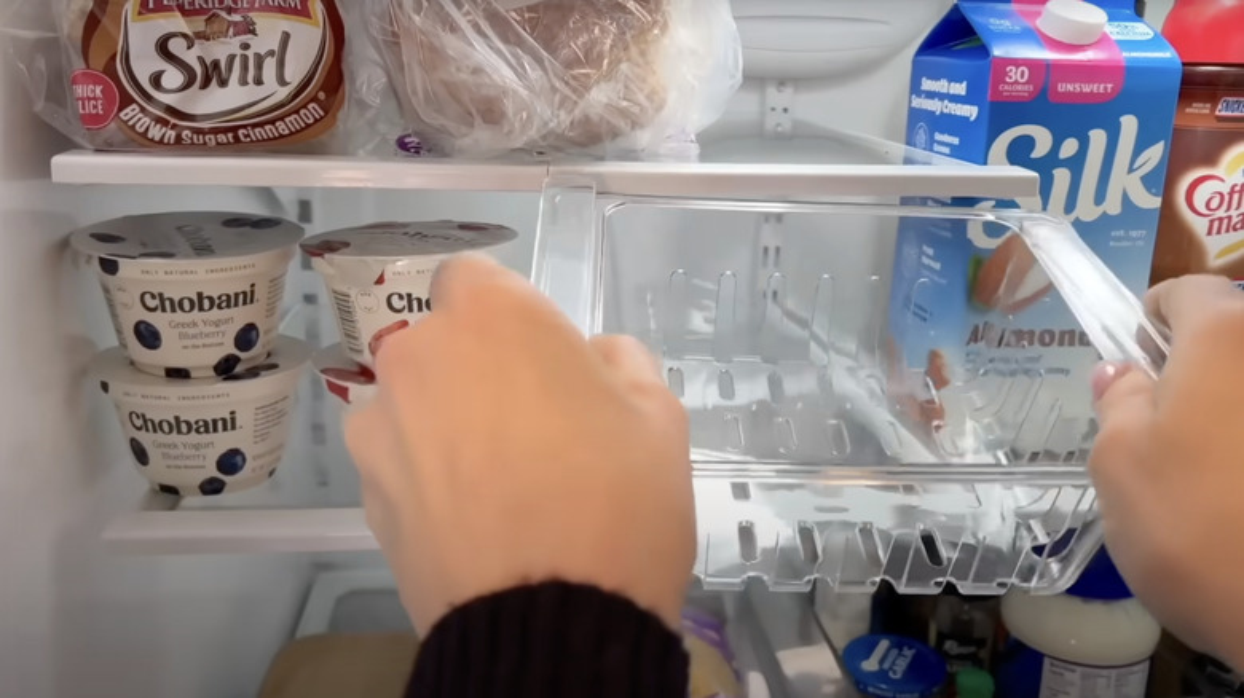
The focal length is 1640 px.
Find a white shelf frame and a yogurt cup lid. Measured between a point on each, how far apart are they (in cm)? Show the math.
White shelf frame: pixel (538, 174), depth ~ 61.9 cm
Yogurt cup lid: pixel (187, 236), depth ~ 67.3 cm
Gap in the image plane ~ 14.8 cm
Depth gap = 67.3 - 61.9 = 5.4 cm
Distance = sqrt(gap in the image plane**2 + depth gap**2) = sqrt(14.8**2 + 5.4**2) = 15.8 cm
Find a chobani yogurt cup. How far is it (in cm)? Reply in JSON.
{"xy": [193, 287], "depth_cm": 64.2}
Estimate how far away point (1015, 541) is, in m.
0.584
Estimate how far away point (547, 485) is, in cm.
46.1
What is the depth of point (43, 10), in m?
0.635
